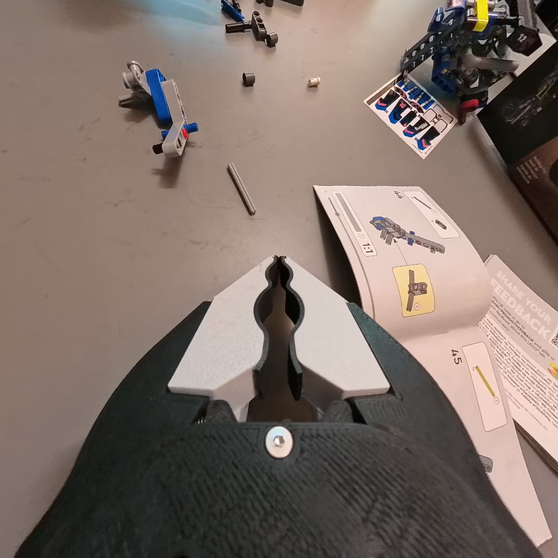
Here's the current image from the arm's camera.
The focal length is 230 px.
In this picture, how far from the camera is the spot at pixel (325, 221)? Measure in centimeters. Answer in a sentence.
The depth of the spot at pixel (325, 221) is 17.5 centimetres.

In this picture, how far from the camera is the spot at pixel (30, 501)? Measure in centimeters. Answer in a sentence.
The depth of the spot at pixel (30, 501) is 9.9 centimetres.

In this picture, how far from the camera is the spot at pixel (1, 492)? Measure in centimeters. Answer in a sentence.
The depth of the spot at pixel (1, 492) is 9.8 centimetres.

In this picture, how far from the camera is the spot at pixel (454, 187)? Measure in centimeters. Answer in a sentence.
The depth of the spot at pixel (454, 187) is 22.0 centimetres.

